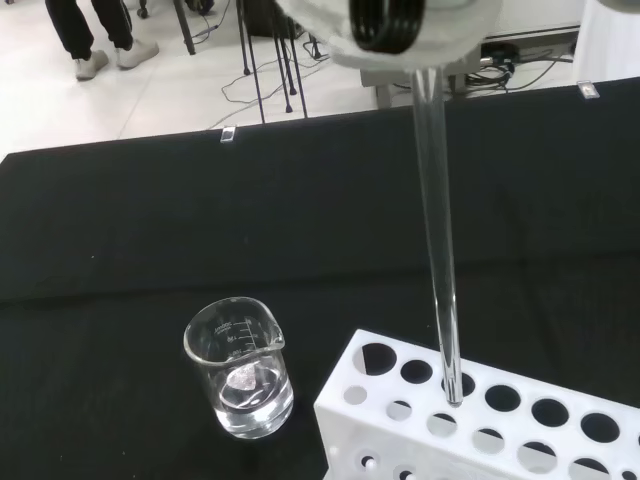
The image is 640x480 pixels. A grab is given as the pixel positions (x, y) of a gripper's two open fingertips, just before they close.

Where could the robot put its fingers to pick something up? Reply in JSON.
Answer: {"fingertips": [[180, 375], [292, 333]]}

